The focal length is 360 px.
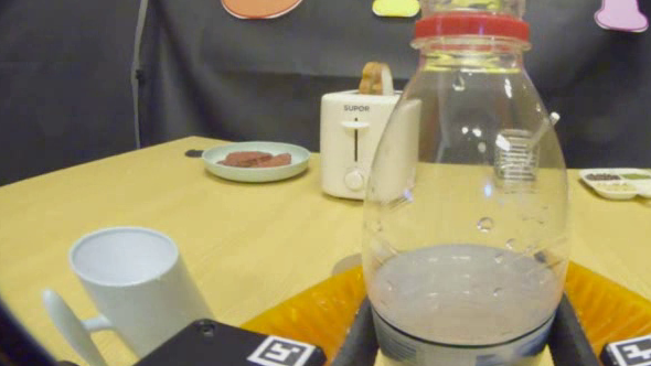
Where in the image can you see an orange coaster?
(617, 310)

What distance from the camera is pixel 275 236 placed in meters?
0.376

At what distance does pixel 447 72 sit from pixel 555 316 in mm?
94

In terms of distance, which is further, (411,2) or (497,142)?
(411,2)

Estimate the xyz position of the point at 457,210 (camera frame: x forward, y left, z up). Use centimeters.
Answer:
(8.3, -3.1, -0.8)

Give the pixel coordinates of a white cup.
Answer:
[131,282]

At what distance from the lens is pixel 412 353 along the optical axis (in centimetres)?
9.7

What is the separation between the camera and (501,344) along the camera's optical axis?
0.085 m

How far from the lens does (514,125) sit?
0.077 metres

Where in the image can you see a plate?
[256, 161]

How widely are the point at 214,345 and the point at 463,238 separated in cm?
7.3

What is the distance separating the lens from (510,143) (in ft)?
0.253

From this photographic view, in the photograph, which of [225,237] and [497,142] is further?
[225,237]

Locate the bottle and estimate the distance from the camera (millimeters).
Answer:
[465, 227], 83 millimeters

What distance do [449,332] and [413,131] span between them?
0.209 feet

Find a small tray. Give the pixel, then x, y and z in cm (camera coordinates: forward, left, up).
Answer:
(626, 183), at (43.5, -47.0, -2.3)

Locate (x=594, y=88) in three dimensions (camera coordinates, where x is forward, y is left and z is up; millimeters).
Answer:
(641, -615, 241)

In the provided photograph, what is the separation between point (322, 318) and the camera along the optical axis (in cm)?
11.0

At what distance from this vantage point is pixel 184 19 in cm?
90.8

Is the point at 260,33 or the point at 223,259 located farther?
the point at 260,33

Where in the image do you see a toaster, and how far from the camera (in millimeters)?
[354,144], 457 millimeters

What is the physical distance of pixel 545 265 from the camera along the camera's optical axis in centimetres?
8.2
